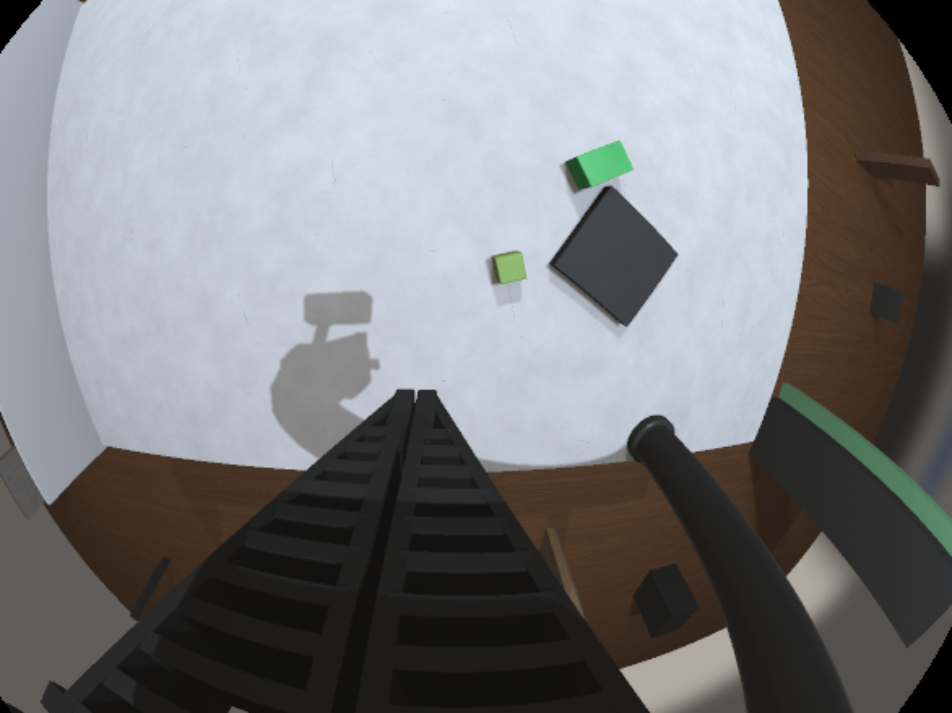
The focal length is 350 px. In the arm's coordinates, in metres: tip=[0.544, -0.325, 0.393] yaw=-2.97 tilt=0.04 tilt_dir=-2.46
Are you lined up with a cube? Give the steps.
Cube: pixel (509, 267)
Spot straight below the gripper: (434, 271)
Error right in the image ≈ 0.084 m
Error up in the image ≈ 0.013 m
Image right, in the arm's axes = (cos(yaw), sin(yaw)) = (cos(-2.97), sin(-2.97)) = (-0.985, -0.171)
Image up, in the arm's axes = (-sin(yaw), cos(yaw)) = (0.171, -0.985)
Move = error right × image right + error up × image up = 0.084 × (-0.985, -0.171) + 0.013 × (0.171, -0.985) = (-0.081, -0.027) m
Target = tip + move = (0.544, -0.325) + (-0.081, -0.027) = (0.463, -0.352) m
Length of the move = √((-0.081)² + (-0.027)²) = 0.085 m
Lined up (within 0.02 m)? 0.085 ≥ 0.02, so no
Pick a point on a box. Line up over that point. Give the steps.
Box: pixel (614, 255)
Spot straight below the gripper: (434, 271)
Error right in the image ≈ 0.223 m
Error up in the image ≈ 0.038 m
Image right, in the arm's axes = (cos(yaw), sin(yaw)) = (cos(-2.97), sin(-2.97)) = (-0.985, -0.171)
Image up, in the arm's axes = (-sin(yaw), cos(yaw)) = (0.171, -0.985)
Move = error right × image right + error up × image up = 0.223 × (-0.985, -0.171) + 0.038 × (0.171, -0.985) = (-0.213, -0.076) m
Target = tip + move = (0.544, -0.325) + (-0.213, -0.076) = (0.331, -0.401) m
Length of the move = √((-0.213)² + (-0.076)²) = 0.226 m
Lined up to begin with (within 0.02 m)? 0.226 ≥ 0.02, so no
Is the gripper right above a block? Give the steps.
Block: pixel (600, 164)
Spot straight below the gripper: (434, 271)
Error right in the image ≈ 0.185 m
Error up in the image ≈ 0.146 m
Image right, in the arm's axes = (cos(yaw), sin(yaw)) = (cos(-2.97), sin(-2.97)) = (-0.985, -0.171)
Image up, in the arm's axes = (-sin(yaw), cos(yaw)) = (0.171, -0.985)
Move = error right × image right + error up × image up = 0.185 × (-0.985, -0.171) + 0.146 × (0.171, -0.985) = (-0.157, -0.175) m
Target = tip + move = (0.544, -0.325) + (-0.157, -0.175) = (0.387, -0.500) m
Length of the move = √((-0.157)² + (-0.175)²) = 0.235 m
Lined up (within 0.02 m)? 0.235 ≥ 0.02, so no
